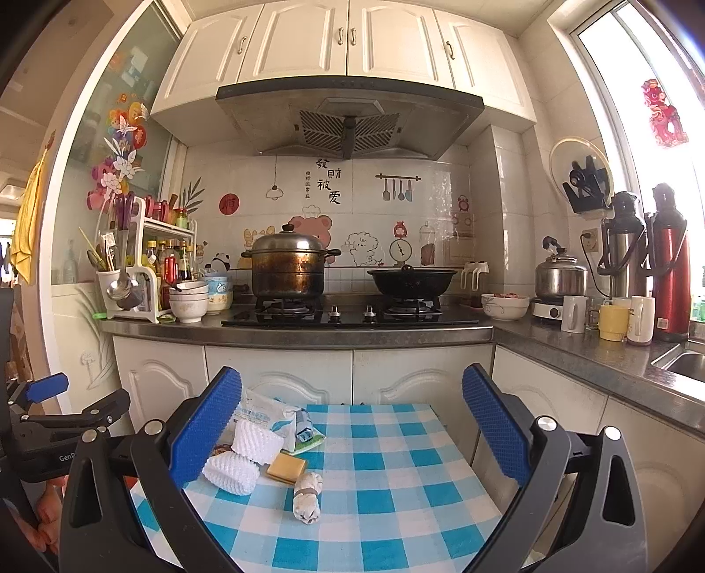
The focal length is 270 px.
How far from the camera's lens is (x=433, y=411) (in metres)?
0.64

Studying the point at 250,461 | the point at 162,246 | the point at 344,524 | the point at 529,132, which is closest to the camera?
the point at 344,524

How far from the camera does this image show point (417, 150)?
113.3cm

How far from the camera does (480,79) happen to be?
2.521 ft

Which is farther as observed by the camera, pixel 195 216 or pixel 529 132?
pixel 195 216

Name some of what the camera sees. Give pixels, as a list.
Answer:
- foam nets (231,472)

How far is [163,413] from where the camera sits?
66.2 cm

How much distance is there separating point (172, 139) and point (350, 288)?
1.19 metres

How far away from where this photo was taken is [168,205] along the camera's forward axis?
76.0 centimetres

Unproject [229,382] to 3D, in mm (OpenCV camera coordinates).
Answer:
(-51, 37, 98)

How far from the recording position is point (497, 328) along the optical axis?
66.6 cm

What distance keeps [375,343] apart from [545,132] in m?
1.17

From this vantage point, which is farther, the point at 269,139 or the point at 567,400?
the point at 269,139

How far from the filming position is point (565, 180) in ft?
2.50

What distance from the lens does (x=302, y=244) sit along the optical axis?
0.83 m

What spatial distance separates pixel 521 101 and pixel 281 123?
102.5cm

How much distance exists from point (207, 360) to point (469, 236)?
1.21 meters

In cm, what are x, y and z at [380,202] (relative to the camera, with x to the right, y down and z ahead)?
(12.0, -40.4, 118.5)
